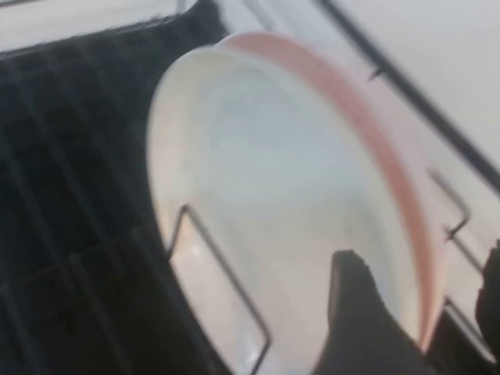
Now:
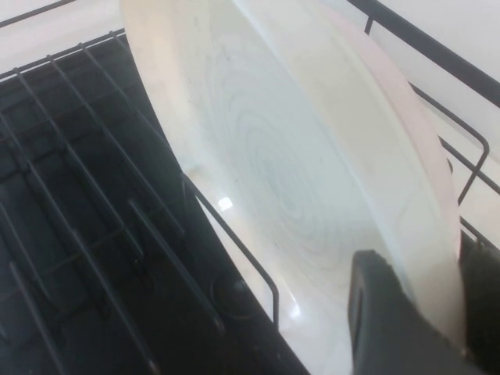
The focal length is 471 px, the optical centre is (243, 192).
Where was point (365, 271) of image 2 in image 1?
on the gripper
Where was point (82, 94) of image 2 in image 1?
[72, 90]
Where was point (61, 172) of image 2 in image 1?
[43, 171]
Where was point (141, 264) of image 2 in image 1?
[120, 280]
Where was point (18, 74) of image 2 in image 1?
[4, 58]
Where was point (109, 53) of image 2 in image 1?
[103, 51]
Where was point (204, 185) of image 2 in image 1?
[203, 214]
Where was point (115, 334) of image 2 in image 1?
[87, 352]
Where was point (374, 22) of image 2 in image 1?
[381, 77]
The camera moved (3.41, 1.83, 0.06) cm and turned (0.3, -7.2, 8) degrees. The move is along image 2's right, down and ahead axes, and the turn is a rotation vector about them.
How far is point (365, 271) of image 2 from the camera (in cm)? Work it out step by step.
Same point in image 1: it moves with the camera, so can't triangulate
Estimated depth ≈ 10.1 cm
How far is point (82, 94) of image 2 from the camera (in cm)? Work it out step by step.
Same point in image 1: (72, 90)
Lens distortion: small
With the camera's turn undone = (72, 90) rotated by (-0.3, 7.2, -8) degrees = (125, 116)
Shift in x = 125 - 82 = 43 px
Pixels from centre = 125 - 243 = -118 px
Depth = (focal length × move right - pixels from centre × move ahead) / shift = (471 × 3.41 - (-118) × 0.06) / 43 = (1606.11 - (-7.08)) / 43 = 1613.19 / 43 = 37.5 cm
